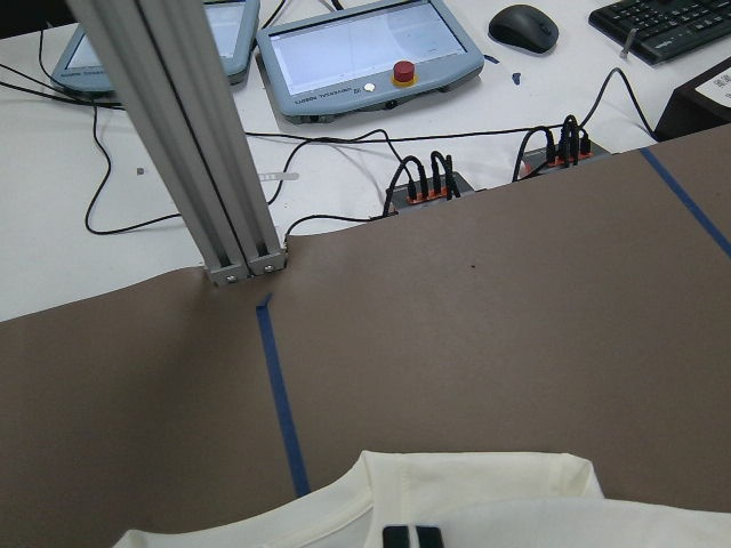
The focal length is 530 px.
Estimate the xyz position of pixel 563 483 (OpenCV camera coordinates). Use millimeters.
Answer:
(129, 139, 347)

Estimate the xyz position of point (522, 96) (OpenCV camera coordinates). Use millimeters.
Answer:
(221, -250, 748)

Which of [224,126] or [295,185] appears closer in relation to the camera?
[224,126]

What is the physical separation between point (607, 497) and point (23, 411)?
430 millimetres

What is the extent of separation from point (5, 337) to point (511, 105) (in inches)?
25.73

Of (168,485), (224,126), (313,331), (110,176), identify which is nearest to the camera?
(224,126)

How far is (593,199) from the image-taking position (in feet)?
1.62

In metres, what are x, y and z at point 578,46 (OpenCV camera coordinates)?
(0.323, -0.346, 0.806)

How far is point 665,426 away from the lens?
373 millimetres

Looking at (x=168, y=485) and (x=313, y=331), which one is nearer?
(x=168, y=485)

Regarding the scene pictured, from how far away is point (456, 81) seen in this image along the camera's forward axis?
75.5 centimetres

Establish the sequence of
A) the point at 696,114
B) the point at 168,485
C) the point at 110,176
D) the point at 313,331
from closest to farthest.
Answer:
the point at 168,485 < the point at 313,331 < the point at 696,114 < the point at 110,176

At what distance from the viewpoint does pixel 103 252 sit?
62.9 cm

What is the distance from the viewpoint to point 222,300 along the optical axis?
454mm

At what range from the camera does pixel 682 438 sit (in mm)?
367

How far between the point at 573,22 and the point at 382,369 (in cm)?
71.9

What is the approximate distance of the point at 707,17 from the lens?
78.8 centimetres

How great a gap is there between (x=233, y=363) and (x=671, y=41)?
762 mm

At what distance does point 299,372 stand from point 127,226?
0.37 m

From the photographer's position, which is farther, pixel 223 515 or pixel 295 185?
pixel 295 185

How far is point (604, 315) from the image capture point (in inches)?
16.75

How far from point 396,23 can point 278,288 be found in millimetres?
548

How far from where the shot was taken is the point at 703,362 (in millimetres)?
399
